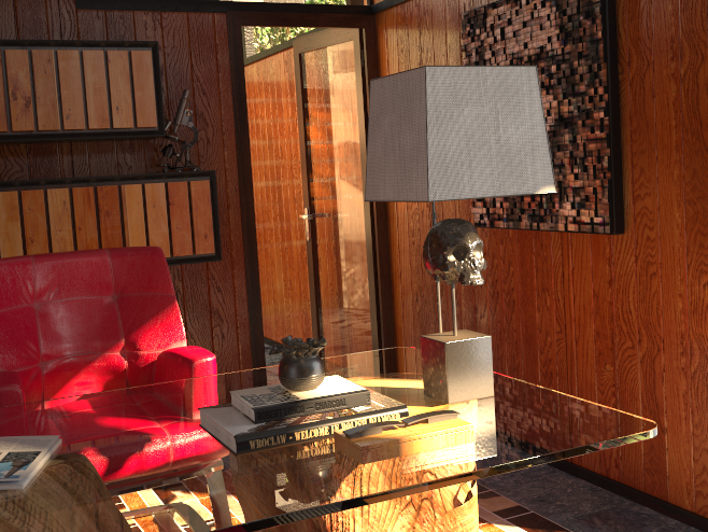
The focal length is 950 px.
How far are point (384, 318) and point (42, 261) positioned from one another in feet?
6.70

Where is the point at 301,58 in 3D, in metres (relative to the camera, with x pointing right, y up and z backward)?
(-0.28, 1.13, -5.23)

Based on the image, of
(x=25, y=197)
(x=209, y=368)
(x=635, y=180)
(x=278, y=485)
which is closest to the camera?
(x=278, y=485)

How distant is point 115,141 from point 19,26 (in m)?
0.60

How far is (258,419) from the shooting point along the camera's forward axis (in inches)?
75.6

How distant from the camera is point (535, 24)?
3.37 m

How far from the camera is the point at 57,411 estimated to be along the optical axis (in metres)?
2.33

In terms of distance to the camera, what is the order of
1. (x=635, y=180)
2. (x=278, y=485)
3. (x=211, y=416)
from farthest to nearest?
(x=635, y=180), (x=211, y=416), (x=278, y=485)

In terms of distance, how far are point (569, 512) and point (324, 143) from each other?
2.63 m

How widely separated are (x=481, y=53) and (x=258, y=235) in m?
3.34

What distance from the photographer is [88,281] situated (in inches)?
127

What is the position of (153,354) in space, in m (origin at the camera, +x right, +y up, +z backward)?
(-0.64, -0.29, -3.14)

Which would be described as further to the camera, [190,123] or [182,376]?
[190,123]

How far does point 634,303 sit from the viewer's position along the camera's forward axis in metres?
3.10

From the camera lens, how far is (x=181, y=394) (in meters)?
2.42

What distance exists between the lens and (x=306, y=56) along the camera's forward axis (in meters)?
5.20

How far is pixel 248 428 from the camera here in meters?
1.90

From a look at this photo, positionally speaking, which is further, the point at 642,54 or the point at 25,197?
the point at 25,197

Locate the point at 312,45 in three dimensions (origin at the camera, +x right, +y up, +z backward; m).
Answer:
(-0.22, 1.18, -5.11)

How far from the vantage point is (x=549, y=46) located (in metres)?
3.27

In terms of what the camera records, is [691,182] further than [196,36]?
No

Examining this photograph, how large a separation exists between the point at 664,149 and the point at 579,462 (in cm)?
124

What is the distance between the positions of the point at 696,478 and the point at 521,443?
139 centimetres
